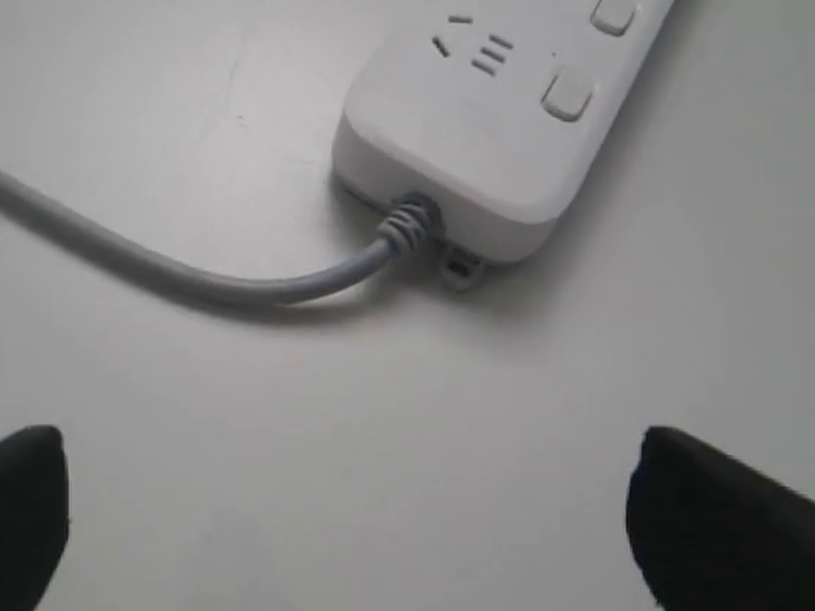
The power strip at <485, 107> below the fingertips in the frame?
Nope.
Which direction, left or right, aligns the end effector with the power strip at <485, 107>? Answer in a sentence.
The side of the gripper that the power strip at <485, 107> is on is the right.
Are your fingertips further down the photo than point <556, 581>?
Nope.
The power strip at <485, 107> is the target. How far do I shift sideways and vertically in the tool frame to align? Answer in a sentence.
To center the power strip at <485, 107> on the tool axis, the gripper moves 3.6 centimeters to the right and 5.6 centimeters up.
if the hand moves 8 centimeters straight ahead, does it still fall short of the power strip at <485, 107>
yep
